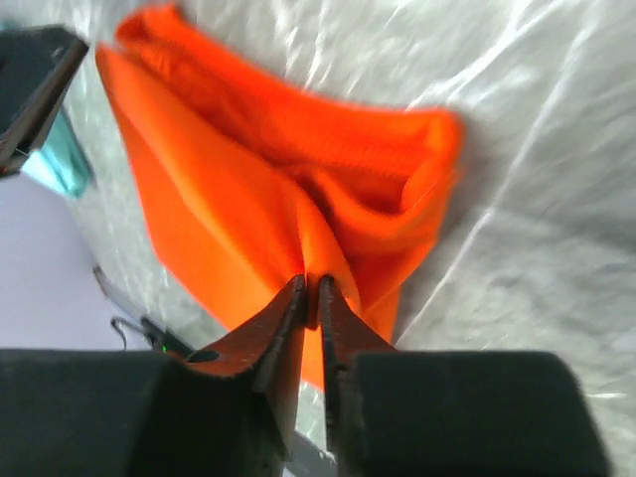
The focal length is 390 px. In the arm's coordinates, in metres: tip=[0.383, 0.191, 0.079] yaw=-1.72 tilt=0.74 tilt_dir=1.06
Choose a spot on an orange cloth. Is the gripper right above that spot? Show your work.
Orange cloth: pixel (270, 181)
Where the gripper would land: (361, 247)
Offset right in the picture ≈ -0.050 m
Offset up in the picture ≈ 0.016 m
Picture right, in the arm's axes = (cos(yaw), sin(yaw)) = (cos(-1.72), sin(-1.72)) = (-0.149, -0.989)
Picture up, in the arm's axes = (-sin(yaw), cos(yaw)) = (0.989, -0.149)
Move = offset right × picture right + offset up × picture up = -0.050 × (-0.149, -0.989) + 0.016 × (0.989, -0.149) = (0.023, 0.047) m
New position = tip + move = (0.383, 0.191) + (0.023, 0.047) = (0.406, 0.238) m
Distance to move = √(0.023² + 0.047²) = 0.052 m
Lined up (within 0.02 m)? 0.052 ≥ 0.02, so no
